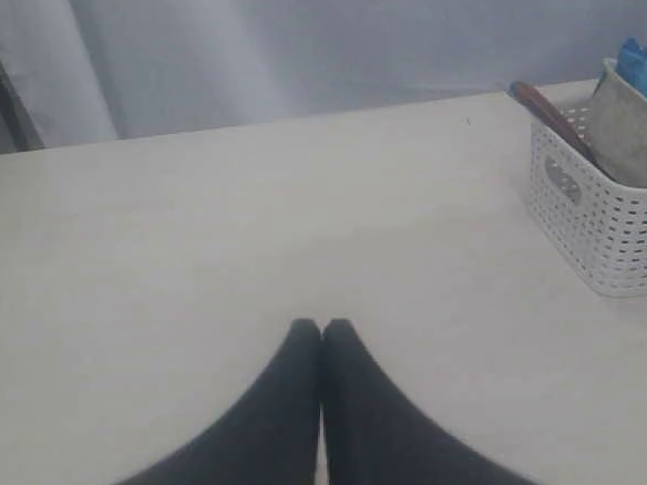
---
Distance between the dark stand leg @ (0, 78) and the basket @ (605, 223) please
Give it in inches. It comes to 29.3 inches.
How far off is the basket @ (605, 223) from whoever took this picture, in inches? It's about 13.6 inches away.
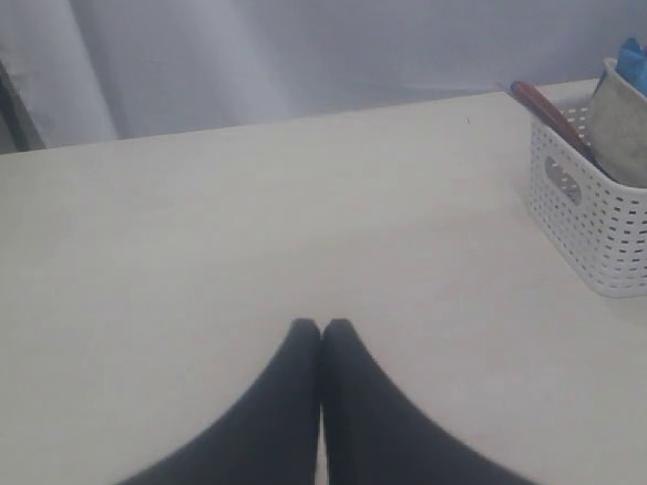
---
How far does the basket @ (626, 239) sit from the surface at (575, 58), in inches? Somewhere around 18.0 inches.
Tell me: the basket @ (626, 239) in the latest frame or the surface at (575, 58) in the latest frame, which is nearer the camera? Pretty sure it's the basket @ (626, 239) in the latest frame.
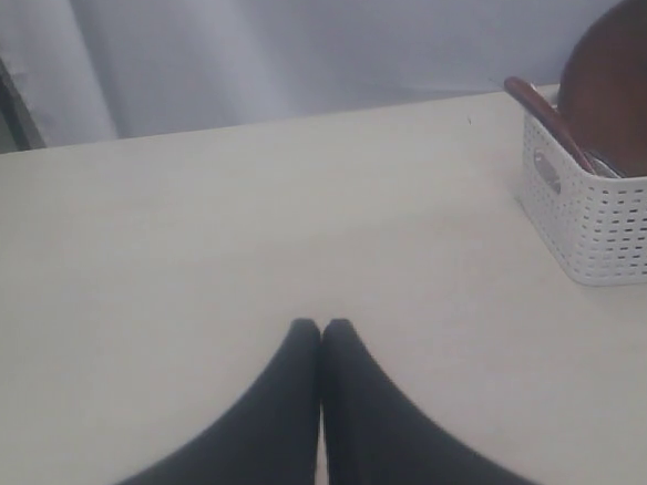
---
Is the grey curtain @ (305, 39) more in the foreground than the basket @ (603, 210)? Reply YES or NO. NO
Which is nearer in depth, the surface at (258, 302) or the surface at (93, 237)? The surface at (258, 302), it seems.
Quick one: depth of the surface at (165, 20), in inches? The depth is 25.2 inches.
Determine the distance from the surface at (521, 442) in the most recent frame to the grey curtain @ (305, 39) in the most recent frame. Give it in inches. It's about 21.0 inches.
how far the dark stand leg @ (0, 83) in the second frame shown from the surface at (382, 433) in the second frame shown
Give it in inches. The distance is about 32.5 inches.
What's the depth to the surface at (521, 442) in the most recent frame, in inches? It's about 11.5 inches away.
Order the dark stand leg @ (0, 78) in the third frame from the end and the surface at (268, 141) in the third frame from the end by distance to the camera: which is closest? The closer one is the surface at (268, 141) in the third frame from the end.
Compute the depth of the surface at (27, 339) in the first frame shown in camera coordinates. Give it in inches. Depth: 15.1 inches.
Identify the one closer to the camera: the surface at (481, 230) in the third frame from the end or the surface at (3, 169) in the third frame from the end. The closer one is the surface at (481, 230) in the third frame from the end.
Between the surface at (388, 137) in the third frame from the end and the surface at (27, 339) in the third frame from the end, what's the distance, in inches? It comes to 15.5 inches.
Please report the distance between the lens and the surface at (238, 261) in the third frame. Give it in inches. Somewhere near 17.1 inches.
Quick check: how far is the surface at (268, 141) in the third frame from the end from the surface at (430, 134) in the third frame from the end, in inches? My estimate is 7.1 inches.
